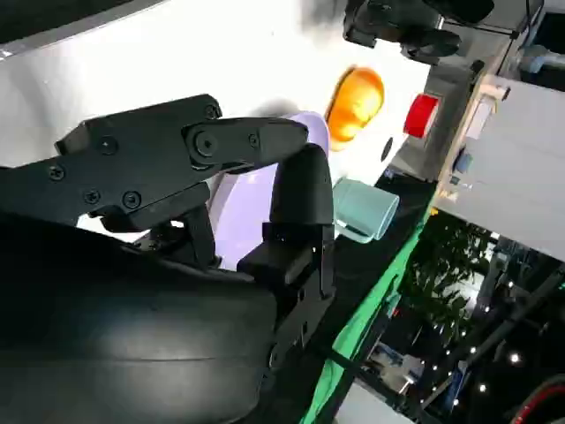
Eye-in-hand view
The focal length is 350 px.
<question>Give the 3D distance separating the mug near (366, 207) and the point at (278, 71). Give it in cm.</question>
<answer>29.5 centimeters</answer>
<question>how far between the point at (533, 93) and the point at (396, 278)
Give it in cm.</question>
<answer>134.6 centimeters</answer>
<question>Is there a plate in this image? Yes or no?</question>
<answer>yes</answer>
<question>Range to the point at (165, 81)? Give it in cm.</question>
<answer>21.1 centimeters</answer>
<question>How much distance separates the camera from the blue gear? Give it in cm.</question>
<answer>not in the image</answer>
